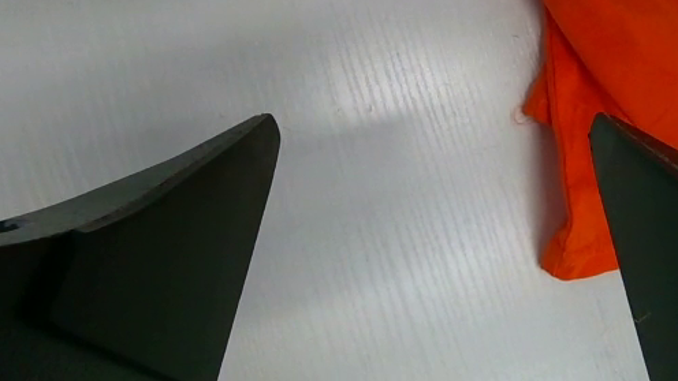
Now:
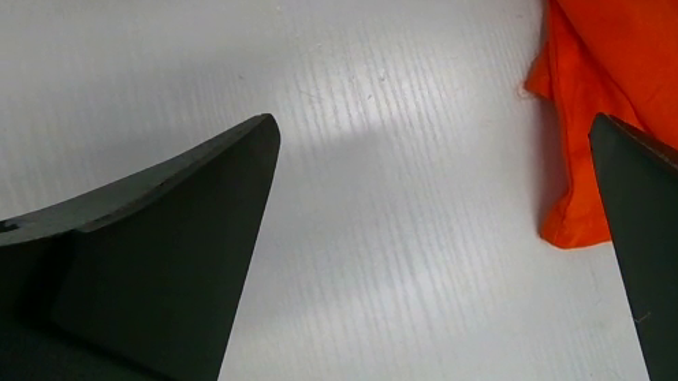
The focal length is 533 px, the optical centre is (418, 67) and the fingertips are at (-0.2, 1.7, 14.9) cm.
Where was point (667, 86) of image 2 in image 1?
[676, 106]
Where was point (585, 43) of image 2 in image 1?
[585, 64]
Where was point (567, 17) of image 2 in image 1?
[566, 37]
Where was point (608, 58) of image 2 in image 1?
[611, 79]
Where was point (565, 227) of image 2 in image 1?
[565, 259]
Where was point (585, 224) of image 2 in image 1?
[587, 254]
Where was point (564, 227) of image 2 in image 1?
[564, 259]
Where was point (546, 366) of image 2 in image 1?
out of view
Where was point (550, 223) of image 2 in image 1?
[550, 254]
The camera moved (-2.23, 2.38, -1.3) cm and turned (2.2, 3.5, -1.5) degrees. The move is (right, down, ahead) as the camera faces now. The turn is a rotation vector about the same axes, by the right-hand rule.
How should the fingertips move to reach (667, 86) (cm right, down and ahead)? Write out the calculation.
In image 1: (676, 106)
Lens distortion: small
With the camera's turn undone = (676, 106) rotated by (-2.2, -3.5, 1.5) degrees = (636, 131)
Parallax in y = 131 − 86 = 45 px
Pixels from centre = 131 − 67 = 64 px
Depth = (focal length × move down − pixels from centre × move ahead) / parallax = (533 × 2.38 − 64 × (-1.3)) / 45 = (1268.54 − (-83.2)) / 45 = 1351.74 / 45 = 30.0 cm
Right of the camera ≈ 14.4 cm
Down from the camera ≈ 1.1 cm
From the fingertips = (right, down, depth) − fingertips = (14.4, 1.1, 30.0) − (-0.2, 1.7, 14.9) = (14.6, -0.6, 15.1) cm
Between the fingers? no
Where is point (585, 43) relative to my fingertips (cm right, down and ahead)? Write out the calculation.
In image 1: (585, 64)
Lens distortion: small
With the camera's turn undone = (585, 64) rotated by (-2.2, -3.5, 1.5) degrees = (550, 88)
Parallax in y = 88 − 43 = 45 px
Pixels from centre = 88 − 67 = 21 px
Depth = (focal length × move down − pixels from centre × move ahead) / parallax = (533 × 2.38 − 21 × (-1.3)) / 45 = (1268.54 − (-27.3)) / 45 = 1295.84 / 45 = 28.8 cm
Right of the camera = (x − centre x) × depth / focal length = (585 − 418) × 28.8 / 533 = 9.0 cm
Down from the camera = (y − centre y) × depth / focal length = (43 − 67) × 28.8 / 533 = -1.3 cm
From the fingertips = (right, down, depth) − fingertips = (9.0, -1.3, 28.8) − (-0.2, 1.7, 14.9) = (9.2, -3.0, 13.9) cm
Between the fingers? no
